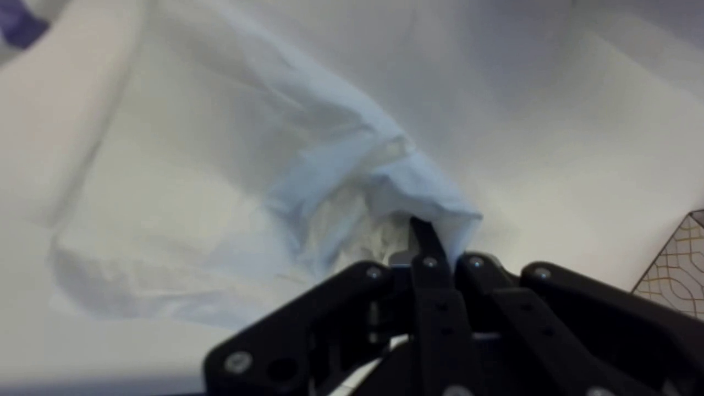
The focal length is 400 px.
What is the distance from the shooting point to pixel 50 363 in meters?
0.16

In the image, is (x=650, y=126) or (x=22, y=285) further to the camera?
(x=650, y=126)

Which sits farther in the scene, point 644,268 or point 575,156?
point 644,268

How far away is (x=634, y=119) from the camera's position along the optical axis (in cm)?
17.1

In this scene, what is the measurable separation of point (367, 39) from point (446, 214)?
73mm

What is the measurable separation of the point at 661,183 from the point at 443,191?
13.2 centimetres

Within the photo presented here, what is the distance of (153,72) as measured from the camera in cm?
10.8

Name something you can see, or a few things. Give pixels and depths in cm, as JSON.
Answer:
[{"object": "tissue", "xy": [297, 170], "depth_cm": 14.1}]

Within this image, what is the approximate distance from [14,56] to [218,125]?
0.161 feet

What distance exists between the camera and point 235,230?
0.15 metres

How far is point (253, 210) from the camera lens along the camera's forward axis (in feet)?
0.48

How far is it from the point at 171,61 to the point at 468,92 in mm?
94

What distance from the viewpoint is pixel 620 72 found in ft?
0.50

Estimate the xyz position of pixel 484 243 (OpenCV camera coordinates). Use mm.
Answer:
(63, 21, 195)

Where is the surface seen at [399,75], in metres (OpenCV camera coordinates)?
(0.014, -0.040, 0.128)

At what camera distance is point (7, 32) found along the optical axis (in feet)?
0.31

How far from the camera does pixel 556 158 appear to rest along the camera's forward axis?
172mm

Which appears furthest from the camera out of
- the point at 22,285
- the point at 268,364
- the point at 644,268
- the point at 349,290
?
the point at 644,268
